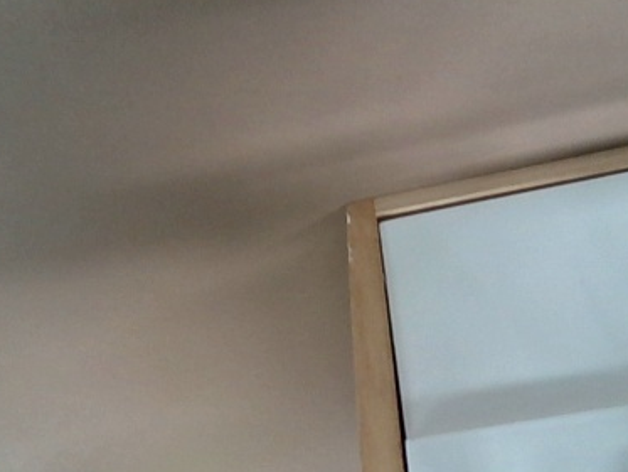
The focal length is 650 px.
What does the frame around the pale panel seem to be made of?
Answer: It seems to be made of light-coloured wood.
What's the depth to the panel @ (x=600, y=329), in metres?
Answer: Approximately 0.193 meters.
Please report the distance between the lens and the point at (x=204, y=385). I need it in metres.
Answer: The camera is 0.340 meters from the point at (x=204, y=385).
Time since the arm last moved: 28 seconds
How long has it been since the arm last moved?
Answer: It has been 28 seconds since the arm last moved.
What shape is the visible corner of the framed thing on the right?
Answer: Roughly a right angle
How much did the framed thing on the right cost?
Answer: I can't tell its price from the photo.
